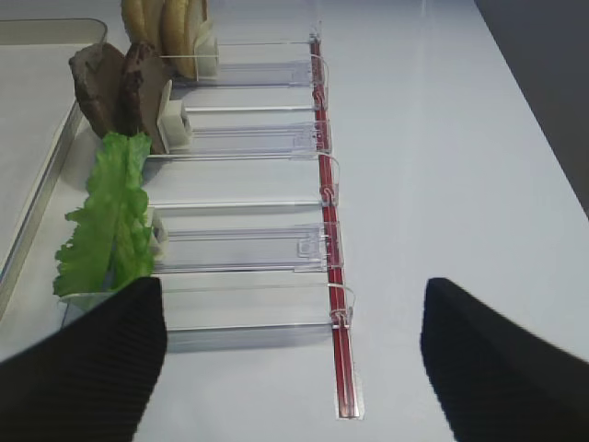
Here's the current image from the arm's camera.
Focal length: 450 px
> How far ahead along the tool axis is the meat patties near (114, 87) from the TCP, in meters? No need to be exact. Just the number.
0.25
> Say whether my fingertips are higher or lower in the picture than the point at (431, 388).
higher
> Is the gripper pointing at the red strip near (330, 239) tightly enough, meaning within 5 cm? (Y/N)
N
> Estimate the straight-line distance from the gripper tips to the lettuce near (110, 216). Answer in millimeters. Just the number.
177
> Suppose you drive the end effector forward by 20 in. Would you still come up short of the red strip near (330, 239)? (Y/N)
N
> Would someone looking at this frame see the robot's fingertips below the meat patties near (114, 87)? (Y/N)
Y
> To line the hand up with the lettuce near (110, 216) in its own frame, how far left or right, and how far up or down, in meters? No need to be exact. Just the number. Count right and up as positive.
-0.11, -0.03
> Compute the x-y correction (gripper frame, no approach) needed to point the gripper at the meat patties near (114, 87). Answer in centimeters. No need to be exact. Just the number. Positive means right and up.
-14, 3
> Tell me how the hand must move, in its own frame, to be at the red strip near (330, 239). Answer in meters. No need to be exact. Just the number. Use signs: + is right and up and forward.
0.03, -0.08, 0.20
